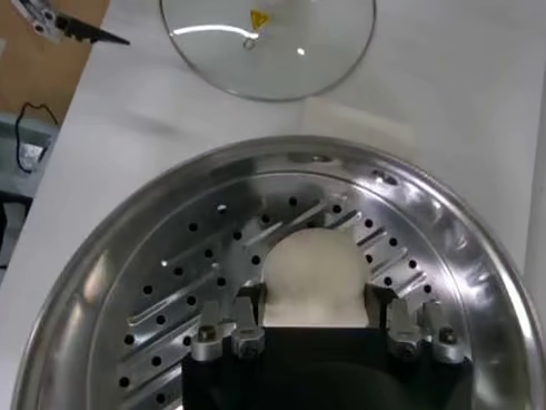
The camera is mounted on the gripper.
Check whether the distance from the camera to the surface at x=425, y=238 exceeds 20 inches.
a) Yes
b) No
b
Check whether the distance from the camera to the surface at x=339, y=198 exceeds 9 inches.
a) No
b) Yes
b
Check whether the distance from the camera to the surface at x=249, y=387 exceeds 2 inches.
a) No
b) Yes
b
Check whether the distance from the camera to the surface at x=63, y=319 exceeds 15 inches.
a) No
b) Yes
a
Check whether the distance from the camera to the surface at x=19, y=94 exceeds 80 inches.
a) No
b) Yes
a
Check whether the distance from the camera to the surface at x=409, y=70 exceeds 30 inches.
a) No
b) Yes
a
